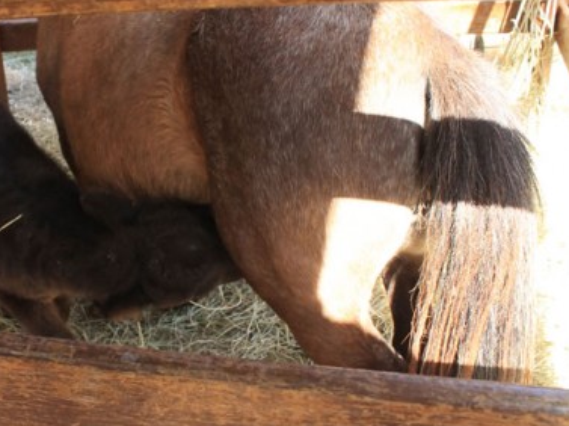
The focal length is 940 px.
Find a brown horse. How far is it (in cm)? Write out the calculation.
Position in the image: (319, 168)
Edge pixels: (47, 18), (527, 281)
Size in the image = √((527 − 47)² + (281 − 18)²) = 547 px
Physical size ≈ 95.0 cm
Distance = focal length × physical size ÷ size in the image = 940 × 95.0 ÷ 547 = 163.3 cm
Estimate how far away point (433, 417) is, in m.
1.090
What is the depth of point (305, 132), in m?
1.619
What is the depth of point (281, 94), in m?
1.630
